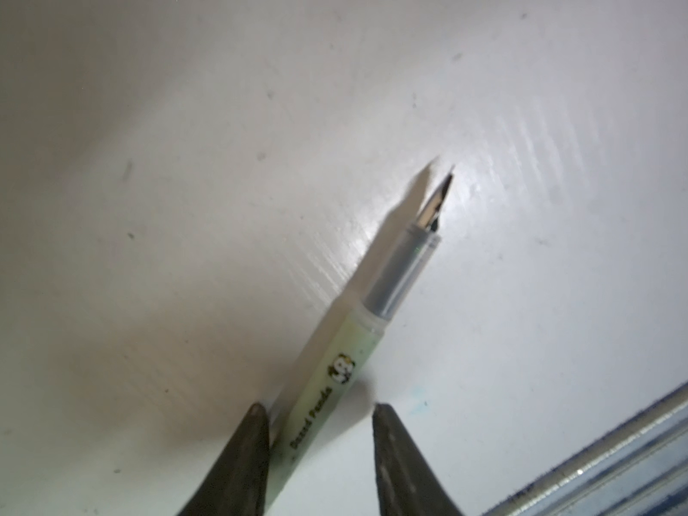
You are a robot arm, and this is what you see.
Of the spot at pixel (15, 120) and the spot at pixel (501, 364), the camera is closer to the spot at pixel (15, 120).
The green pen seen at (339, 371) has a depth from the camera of 86mm.
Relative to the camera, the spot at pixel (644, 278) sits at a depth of 110mm.
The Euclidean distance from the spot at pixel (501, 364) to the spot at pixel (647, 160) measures 74mm.
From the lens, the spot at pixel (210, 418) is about 91mm away.
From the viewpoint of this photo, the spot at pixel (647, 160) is 94mm away.
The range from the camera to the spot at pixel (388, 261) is 86mm.
